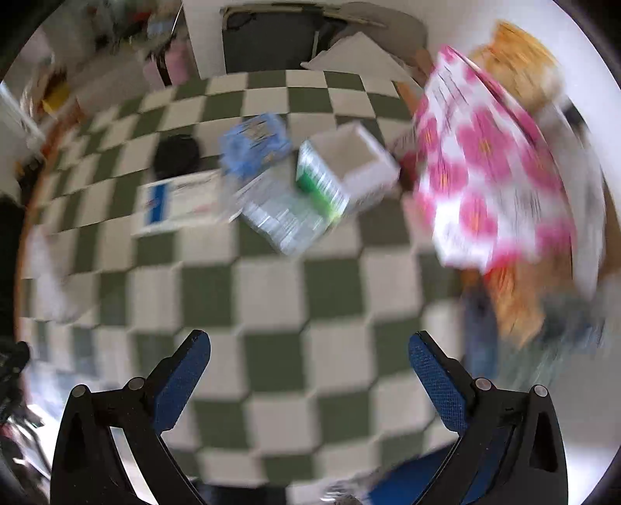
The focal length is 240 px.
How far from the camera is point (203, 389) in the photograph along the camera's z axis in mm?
239

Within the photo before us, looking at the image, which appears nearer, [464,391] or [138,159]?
[464,391]

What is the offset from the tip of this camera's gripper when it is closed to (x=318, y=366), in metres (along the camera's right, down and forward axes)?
(0.007, 0.081, 0.133)

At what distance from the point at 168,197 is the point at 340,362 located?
0.309 metres

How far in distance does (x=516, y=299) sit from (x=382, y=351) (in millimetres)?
256

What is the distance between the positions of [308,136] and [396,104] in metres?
0.218

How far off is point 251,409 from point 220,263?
0.179 m

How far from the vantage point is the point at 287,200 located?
0.300 meters

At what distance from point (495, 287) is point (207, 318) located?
41.3 cm

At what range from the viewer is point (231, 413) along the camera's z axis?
0.236m

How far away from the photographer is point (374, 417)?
25.3 cm

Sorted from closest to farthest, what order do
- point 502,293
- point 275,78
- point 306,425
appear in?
point 306,425, point 502,293, point 275,78

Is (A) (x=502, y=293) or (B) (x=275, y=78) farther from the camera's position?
(B) (x=275, y=78)

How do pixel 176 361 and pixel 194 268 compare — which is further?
pixel 194 268

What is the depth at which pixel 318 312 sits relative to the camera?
0.277 m

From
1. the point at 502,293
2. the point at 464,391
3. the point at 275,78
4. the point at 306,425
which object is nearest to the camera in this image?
the point at 464,391

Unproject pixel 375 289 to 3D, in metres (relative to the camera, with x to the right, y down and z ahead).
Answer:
(0.080, 0.032, 0.293)

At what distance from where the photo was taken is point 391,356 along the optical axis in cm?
27.4

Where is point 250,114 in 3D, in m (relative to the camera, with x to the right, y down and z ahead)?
(-0.103, -0.250, 0.339)

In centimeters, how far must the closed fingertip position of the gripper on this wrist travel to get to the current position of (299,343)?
14.8

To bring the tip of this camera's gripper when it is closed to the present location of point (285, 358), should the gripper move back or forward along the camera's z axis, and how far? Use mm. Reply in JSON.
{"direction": "forward", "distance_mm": 131}

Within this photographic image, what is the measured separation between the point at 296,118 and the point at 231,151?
13.7cm

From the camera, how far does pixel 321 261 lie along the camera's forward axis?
292mm

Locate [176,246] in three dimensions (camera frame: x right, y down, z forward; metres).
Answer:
(-0.173, -0.022, 0.273)

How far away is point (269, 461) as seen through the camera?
0.736ft

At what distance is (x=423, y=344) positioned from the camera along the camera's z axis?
95mm

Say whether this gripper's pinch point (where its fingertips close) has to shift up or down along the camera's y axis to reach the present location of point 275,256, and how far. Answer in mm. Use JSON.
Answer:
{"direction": "up", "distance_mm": 46}
